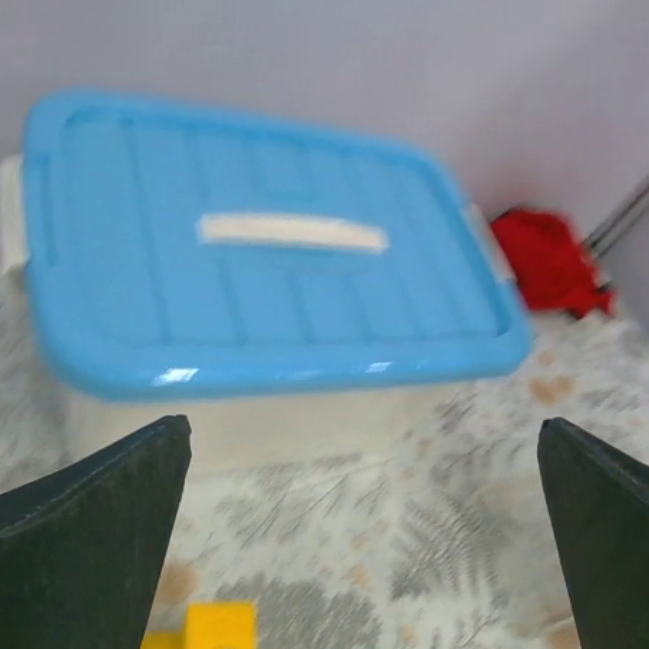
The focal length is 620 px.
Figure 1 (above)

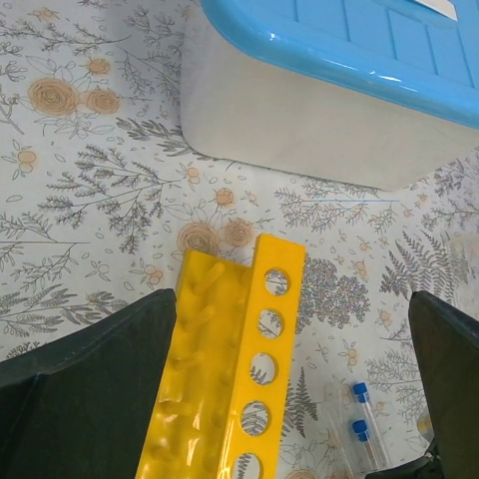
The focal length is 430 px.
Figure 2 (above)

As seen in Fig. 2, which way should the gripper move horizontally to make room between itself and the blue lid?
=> left
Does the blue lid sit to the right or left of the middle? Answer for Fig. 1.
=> left
